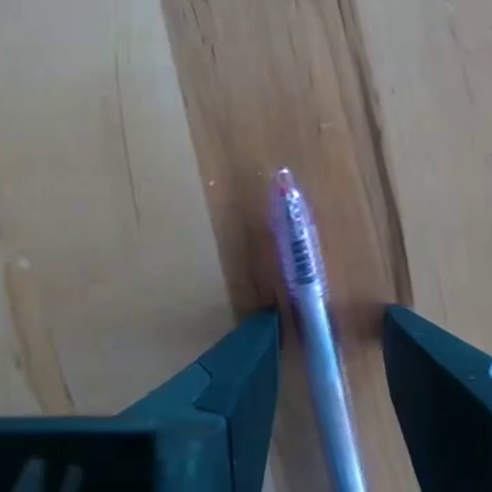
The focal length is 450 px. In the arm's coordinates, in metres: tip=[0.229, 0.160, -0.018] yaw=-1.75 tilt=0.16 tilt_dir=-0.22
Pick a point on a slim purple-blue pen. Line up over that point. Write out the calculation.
Slim purple-blue pen: pixel (302, 267)
Going straight down, the gripper lands at: (335, 322)
Gap right in the picture ~ -0.008 m
Gap up in the picture ~ 0.016 m
Picture right, in the arm's axes = (cos(yaw), sin(yaw)) = (cos(-1.75), sin(-1.75)) = (-0.178, -0.984)
Picture up, in the arm's axes = (-sin(yaw), cos(yaw)) = (0.984, -0.178)
Move = gap right * picture right + gap up * picture up = -0.008 * (-0.178, -0.984) + 0.016 * (0.984, -0.178) = (0.017, 0.005) m
New position = tip + move = (0.229, 0.160) + (0.017, 0.005) = (0.246, 0.165) m
Length of the move = sqrt(0.017**2 + 0.005**2) = 0.018 m
Lined up to begin with (within 0.02 m)? 0.018 < 0.02, so yes
